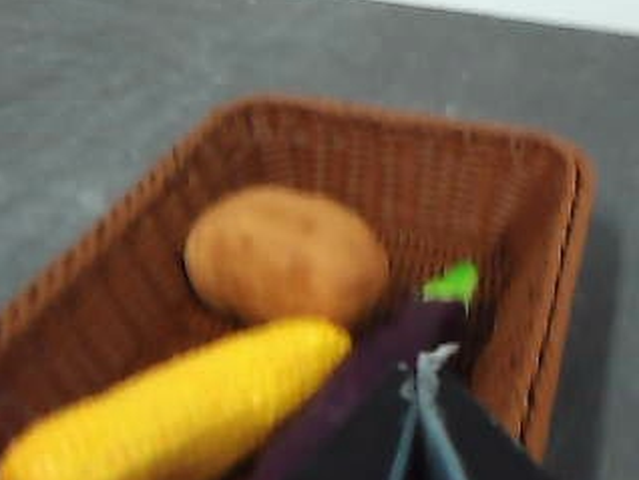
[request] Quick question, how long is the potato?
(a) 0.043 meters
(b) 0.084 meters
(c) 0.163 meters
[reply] b
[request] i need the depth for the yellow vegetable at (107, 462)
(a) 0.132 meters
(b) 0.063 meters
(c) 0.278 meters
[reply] c
